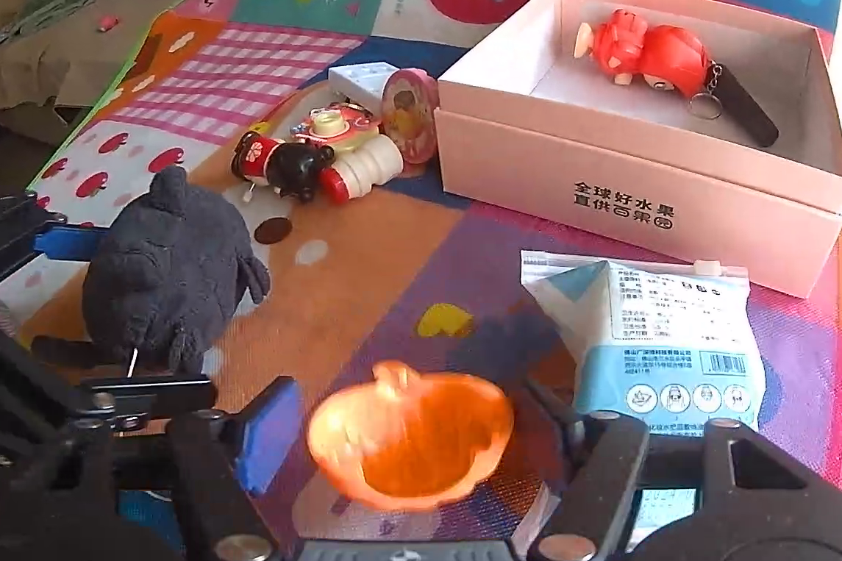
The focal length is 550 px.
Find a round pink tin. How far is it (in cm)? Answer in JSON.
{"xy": [409, 115], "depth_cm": 31.0}
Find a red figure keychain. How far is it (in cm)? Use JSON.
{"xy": [648, 53], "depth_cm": 32.4}
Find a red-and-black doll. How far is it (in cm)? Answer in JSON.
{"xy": [281, 159], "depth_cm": 31.0}
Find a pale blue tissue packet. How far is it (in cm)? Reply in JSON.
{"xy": [656, 343], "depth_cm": 15.9}
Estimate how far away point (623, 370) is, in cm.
15.6
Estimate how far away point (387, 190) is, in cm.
31.2
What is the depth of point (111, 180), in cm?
38.2
